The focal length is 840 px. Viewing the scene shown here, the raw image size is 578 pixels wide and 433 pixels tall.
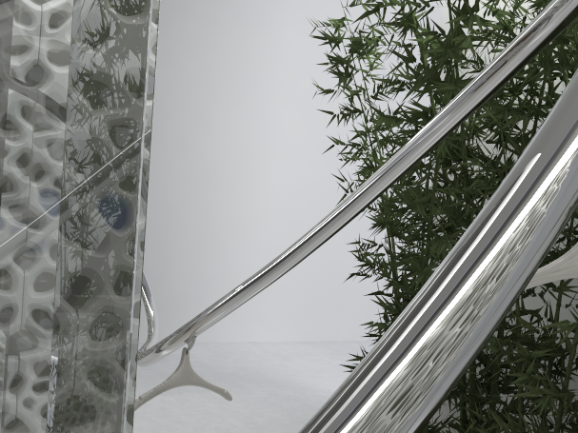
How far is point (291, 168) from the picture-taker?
918 centimetres

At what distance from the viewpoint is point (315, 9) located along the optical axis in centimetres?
923

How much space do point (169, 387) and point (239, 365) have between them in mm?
4806

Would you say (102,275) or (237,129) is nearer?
(102,275)

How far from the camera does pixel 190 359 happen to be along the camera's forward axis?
25.7 feet

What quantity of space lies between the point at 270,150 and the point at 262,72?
0.84 m

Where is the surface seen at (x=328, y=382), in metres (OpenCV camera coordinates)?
(0.34, 1.41, 7.23)

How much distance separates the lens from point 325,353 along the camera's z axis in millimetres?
8623

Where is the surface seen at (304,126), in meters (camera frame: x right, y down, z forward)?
(0.17, -0.99, 9.22)

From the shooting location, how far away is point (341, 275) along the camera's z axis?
31.1 feet

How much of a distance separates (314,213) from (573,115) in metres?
8.62

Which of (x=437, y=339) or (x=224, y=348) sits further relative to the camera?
(x=224, y=348)

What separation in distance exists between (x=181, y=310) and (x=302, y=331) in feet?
4.64

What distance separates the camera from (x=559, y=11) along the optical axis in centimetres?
162

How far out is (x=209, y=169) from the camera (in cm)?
878

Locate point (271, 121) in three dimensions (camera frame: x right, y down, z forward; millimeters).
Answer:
(-185, -1025, 9057)

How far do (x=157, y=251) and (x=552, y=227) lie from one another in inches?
319

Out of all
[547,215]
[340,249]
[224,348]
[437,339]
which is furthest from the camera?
[340,249]

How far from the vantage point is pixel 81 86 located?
1390mm

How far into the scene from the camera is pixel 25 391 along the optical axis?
1.37m

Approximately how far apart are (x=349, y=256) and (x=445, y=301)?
29.4 feet

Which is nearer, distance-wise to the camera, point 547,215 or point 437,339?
point 437,339

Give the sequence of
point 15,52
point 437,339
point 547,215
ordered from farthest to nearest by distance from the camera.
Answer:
point 15,52 > point 547,215 > point 437,339
